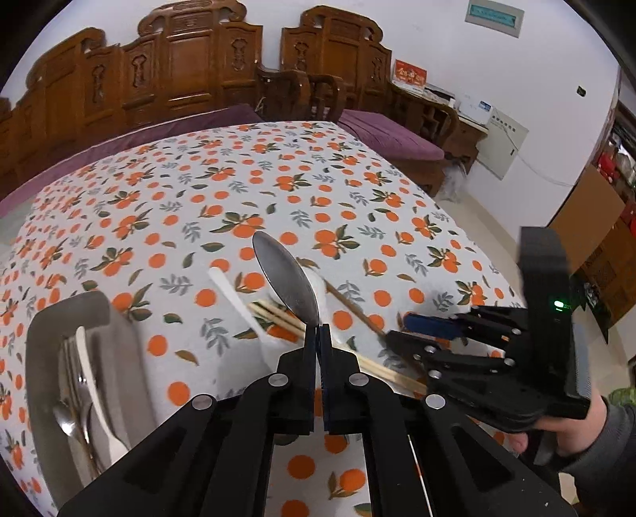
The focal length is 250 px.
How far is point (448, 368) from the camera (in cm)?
14.0
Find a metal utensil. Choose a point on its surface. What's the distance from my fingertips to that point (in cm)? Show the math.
Where the fingertips would meet: pixel (316, 334), depth ≈ 13.1 cm
Metal utensil: pixel (286, 275), depth ≈ 12.5 cm
Ahead = object depth - fingertip depth = 12.5 - 13.1 = -0.6 cm
Right of the fingertips ≈ -1.6 cm
Down from the fingertips ≈ -3.2 cm
Distance = √(ahead² + right² + down²) = √((-0.6)² + (-1.6)² + (-3.2)²) = 3.6 cm
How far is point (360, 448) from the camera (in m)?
0.157
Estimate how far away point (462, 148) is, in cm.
122.1
